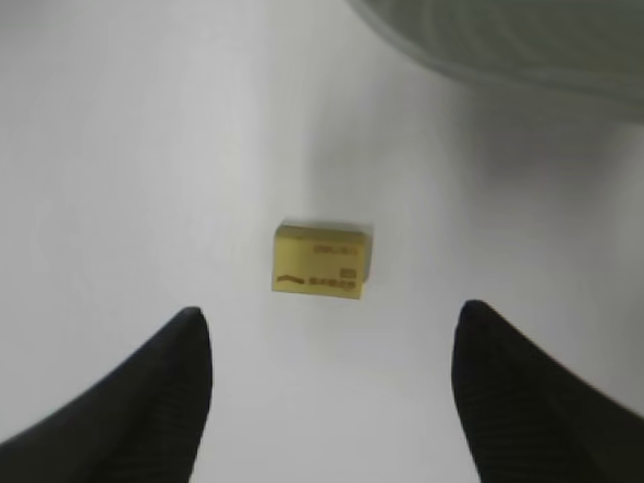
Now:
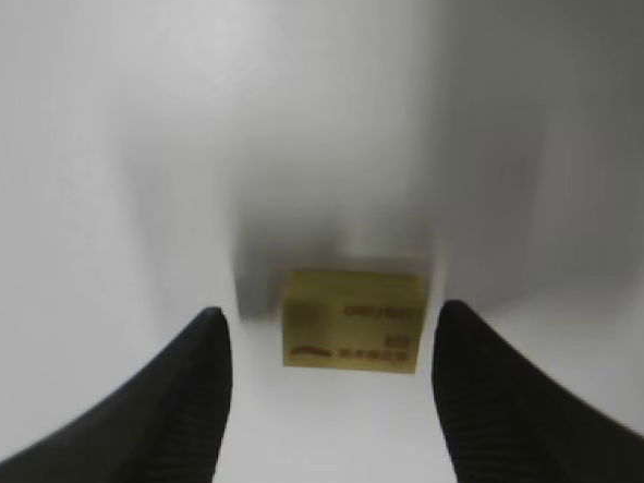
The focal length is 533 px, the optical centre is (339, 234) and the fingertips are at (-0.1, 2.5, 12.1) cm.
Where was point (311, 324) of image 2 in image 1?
[291, 259]
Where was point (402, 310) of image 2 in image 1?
[351, 248]
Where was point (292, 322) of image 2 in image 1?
[279, 256]
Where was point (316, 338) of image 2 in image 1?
[294, 269]
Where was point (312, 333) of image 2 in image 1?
[291, 265]
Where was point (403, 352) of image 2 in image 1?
[352, 282]
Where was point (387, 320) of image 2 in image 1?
[341, 256]
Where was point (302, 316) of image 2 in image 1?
[285, 252]
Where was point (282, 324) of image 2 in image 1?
[273, 258]
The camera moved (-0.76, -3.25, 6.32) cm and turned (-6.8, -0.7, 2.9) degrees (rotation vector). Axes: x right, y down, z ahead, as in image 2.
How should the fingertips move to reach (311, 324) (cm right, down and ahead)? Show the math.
In image 1: (291, 259)
Lens distortion: small
With the camera's turn undone = (291, 259) rotated by (6.8, 0.7, -2.9) degrees = (297, 198)
Disparity in y = 198 − 324 = -126 px
Pixels from centre = 198 − 234 = -36 px
Depth = (focal length × move down − pixels from centre × move ahead) ÷ disparity = (533 × (-3.25) − (-36) × 6.32) ÷ (-126) = (-1732.25 − (-227.52)) ÷ (-126) = -1504.73 ÷ (-126) = 11.9 cm
Right of the camera = (x − centre x) × depth ÷ focal length = (311 − 339) × 11.9 ÷ 533 = -0.6 cm
Down from the camera = (y − centre y) × depth ÷ focal length = (324 − 234) × 11.9 ÷ 533 = 2.0 cm
Offset = (right, down, depth) − fingertips = (-0.6, 2.0, 11.9) − (-0.1, 2.5, 12.1) = (-0.5, -0.5, -0.2) cm
Is that point where the fingertips would close? yes
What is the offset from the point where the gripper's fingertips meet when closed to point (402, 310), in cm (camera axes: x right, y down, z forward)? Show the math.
In image 1: (351, 248)
Lens distortion: small
With the camera's turn undone = (351, 248) rotated by (6.8, 0.7, -2.9) degrees = (357, 184)
Disparity in y = 184 − 310 = -126 px
Pixels from centre = 184 − 234 = -50 px
Depth = (focal length × move down − pixels from centre × move ahead) ÷ disparity = (533 × (-3.25) − (-50) × 6.32) ÷ (-126) = (-1732.25 − (-316)) ÷ (-126) = -1416.25 ÷ (-126) = 11.2 cm
Right of the camera = (x − centre x) × depth ÷ focal length = (402 − 339) × 11.2 ÷ 533 = 1.3 cm
Down from the camera = (y − centre y) × depth ÷ focal length = (310 − 234) × 11.2 ÷ 533 = 1.6 cm
Offset = (right, down, depth) − fingertips = (1.3, 1.6, 11.2) − (-0.1, 2.5, 12.1) = (1.4, -0.9, -0.9) cm
Is that point where the fingertips would close? maybe
